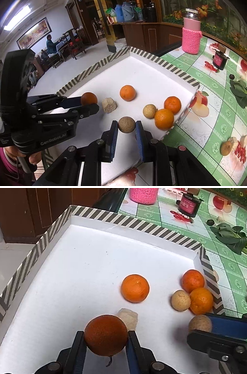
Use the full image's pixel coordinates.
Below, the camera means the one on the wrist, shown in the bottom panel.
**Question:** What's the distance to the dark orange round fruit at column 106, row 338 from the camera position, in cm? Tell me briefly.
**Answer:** Its depth is about 10.3 cm.

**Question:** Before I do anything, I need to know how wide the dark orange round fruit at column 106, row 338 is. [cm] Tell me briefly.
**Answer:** I'd estimate 3.0 cm.

